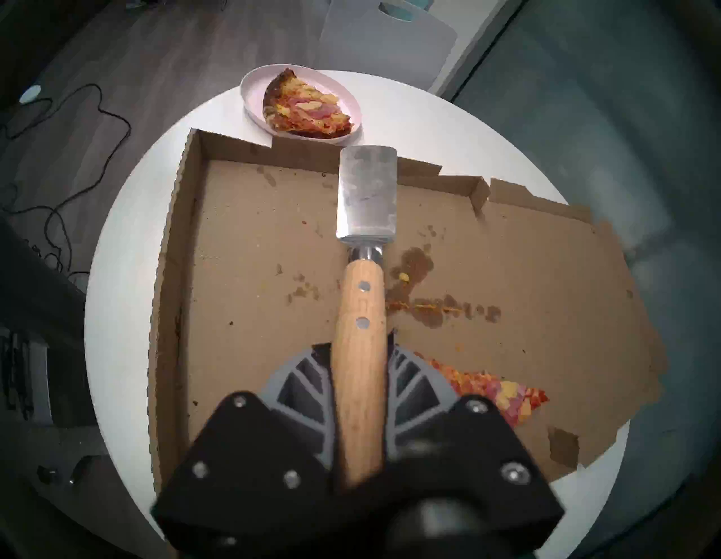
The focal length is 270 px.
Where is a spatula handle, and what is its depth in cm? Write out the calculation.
Position in the image: (359, 350)
Endpoints: (332, 373), (385, 373)
Apparent size = 385 - 332 = 53 px
Physical size ≈ 1.9 cm
Depth = focal length · physical size / apparent size = 270 · 1.9 / 53 = 9.7 cm
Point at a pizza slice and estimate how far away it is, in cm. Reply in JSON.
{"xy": [296, 109], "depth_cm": 36.7}
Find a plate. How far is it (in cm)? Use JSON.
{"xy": [254, 84], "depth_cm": 39.1}
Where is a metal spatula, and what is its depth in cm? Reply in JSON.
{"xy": [369, 167], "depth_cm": 19.9}
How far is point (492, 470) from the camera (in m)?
0.051
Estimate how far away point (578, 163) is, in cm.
68.3
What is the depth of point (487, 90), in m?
0.966
